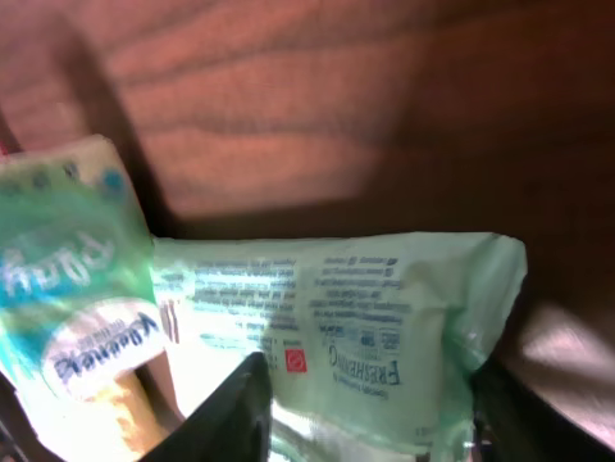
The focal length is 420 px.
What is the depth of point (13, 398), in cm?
39.1
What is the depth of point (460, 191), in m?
0.079
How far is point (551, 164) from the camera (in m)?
0.068
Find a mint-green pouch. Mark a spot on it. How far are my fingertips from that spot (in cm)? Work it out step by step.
Where the fingertips would meet: pixel (354, 382), depth ≈ 9.5 cm
Mint-green pouch: pixel (372, 313), depth ≈ 8.4 cm
Forward = object depth - fingertip depth = 8.4 - 9.5 = -1.1 cm
Right of the fingertips ≈ 0.4 cm
Down from the fingertips ≈ -1.8 cm
Straight-line distance = √(forward² + right² + down²) = √((-1.1)² + 0.4² + (-1.8)²) = 2.1 cm
